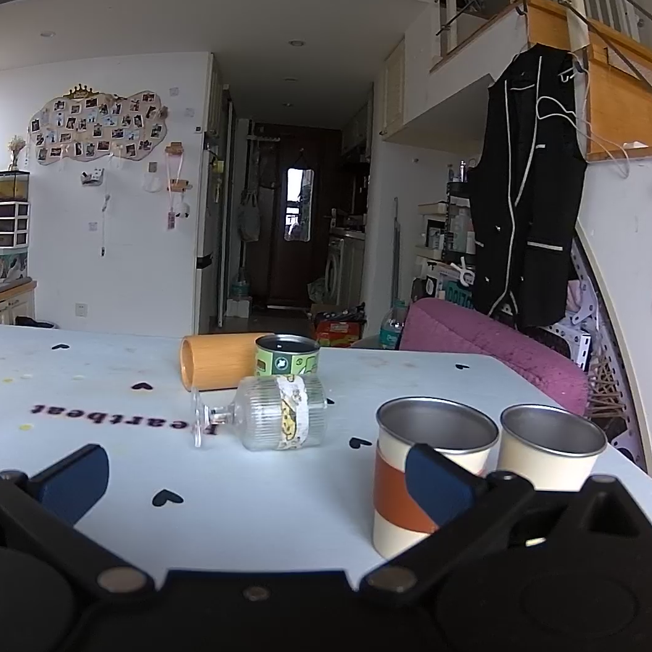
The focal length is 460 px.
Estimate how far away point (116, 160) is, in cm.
261.4
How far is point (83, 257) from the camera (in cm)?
276.3
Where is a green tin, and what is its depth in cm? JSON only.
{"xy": [289, 355], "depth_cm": 50.5}
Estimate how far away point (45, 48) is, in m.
2.16
